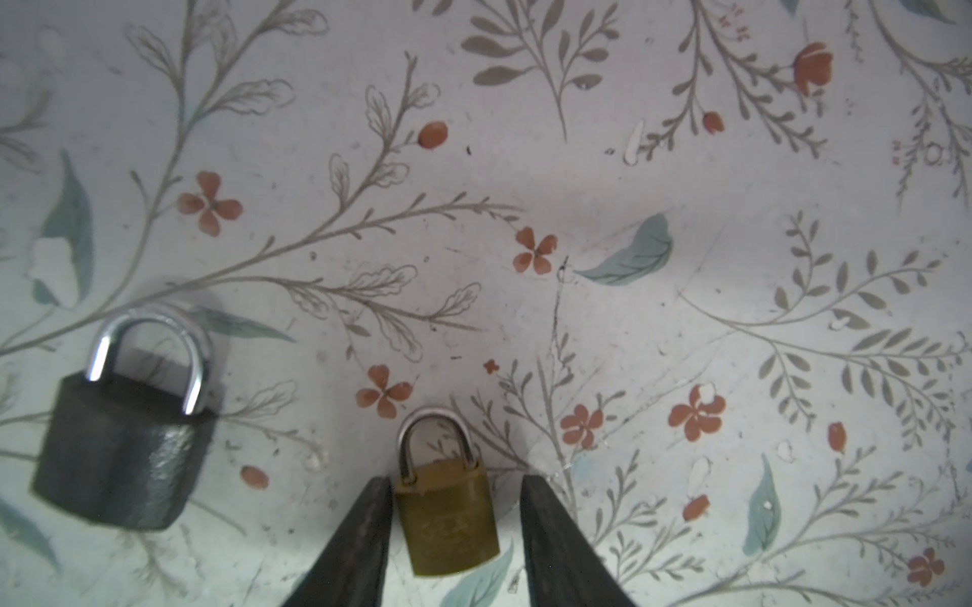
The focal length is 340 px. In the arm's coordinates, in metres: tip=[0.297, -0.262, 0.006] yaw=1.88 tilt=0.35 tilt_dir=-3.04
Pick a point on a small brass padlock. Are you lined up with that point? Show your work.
Small brass padlock: at (440, 491)
Spot straight below the gripper: (454, 496)
Offset right in the image ≈ -0.004 m
Offset up in the image ≈ 0.004 m
Image right, in the arm's axes = (cos(yaw), sin(yaw)) = (cos(1.88), sin(1.88)) = (-0.304, 0.953)
Image up, in the arm's axes = (-sin(yaw), cos(yaw)) = (-0.953, -0.304)
Move = offset right × image right + offset up × image up = -0.004 × (-0.304, 0.953) + 0.004 × (-0.953, -0.304) = (-0.003, -0.005) m
New position = tip + move = (0.297, -0.262) + (-0.003, -0.005) = (0.294, -0.267) m
Length of the move = √((-0.003)² + (-0.005)²) = 0.006 m
Lined up (within 0.02 m)? 0.006 < 0.02, so yes
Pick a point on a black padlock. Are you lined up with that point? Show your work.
Black padlock: at (129, 435)
Spot straight below the gripper: (454, 496)
Offset right in the image ≈ -0.077 m
Offset up in the image ≈ 0.023 m
Image right, in the arm's axes = (cos(yaw), sin(yaw)) = (cos(1.88), sin(1.88)) = (-0.304, 0.953)
Image up, in the arm's axes = (-sin(yaw), cos(yaw)) = (-0.953, -0.304)
Move = offset right × image right + offset up × image up = -0.077 × (-0.304, 0.953) + 0.023 × (-0.953, -0.304) = (0.001, -0.080) m
New position = tip + move = (0.297, -0.262) + (0.001, -0.080) = (0.298, -0.342) m
Length of the move = √(0.001² + (-0.080)²) = 0.080 m
Lined up (within 0.02 m)? 0.080 ≥ 0.02, so no
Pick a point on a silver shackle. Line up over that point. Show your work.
Silver shackle: at (167, 314)
Spot straight below the gripper: (454, 496)
Offset right in the image ≈ -0.072 m
Offset up in the image ≈ 0.048 m
Image right, in the arm's axes = (cos(yaw), sin(yaw)) = (cos(1.88), sin(1.88)) = (-0.304, 0.953)
Image up, in the arm's axes = (-sin(yaw), cos(yaw)) = (-0.953, -0.304)
Move = offset right × image right + offset up × image up = -0.072 × (-0.304, 0.953) + 0.048 × (-0.953, -0.304) = (-0.024, -0.083) m
New position = tip + move = (0.297, -0.262) + (-0.024, -0.083) = (0.273, -0.345) m
Length of the move = √((-0.024)² + (-0.083)²) = 0.086 m
Already lined up (within 0.02 m)? 0.086 ≥ 0.02, so no
